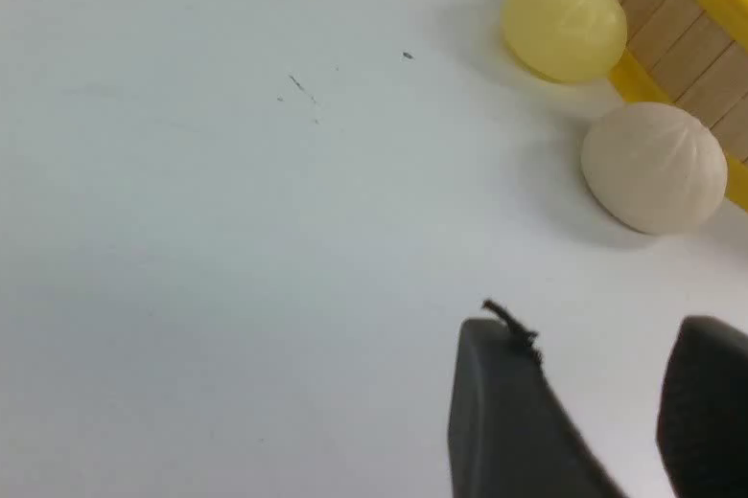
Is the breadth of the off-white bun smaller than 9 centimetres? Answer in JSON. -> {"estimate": true}
